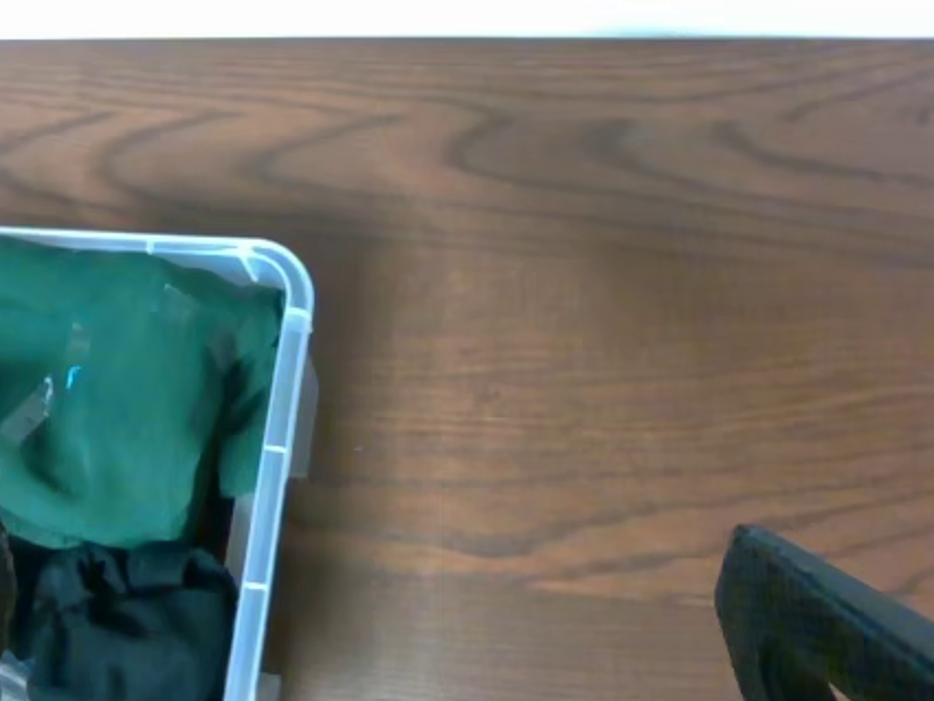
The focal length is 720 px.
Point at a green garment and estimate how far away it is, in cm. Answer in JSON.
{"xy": [71, 383], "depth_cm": 29.7}
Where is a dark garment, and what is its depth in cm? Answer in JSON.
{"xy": [119, 638], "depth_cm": 26.2}
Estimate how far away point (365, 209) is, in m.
0.458
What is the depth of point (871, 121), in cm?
43.6
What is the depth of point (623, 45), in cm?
47.4
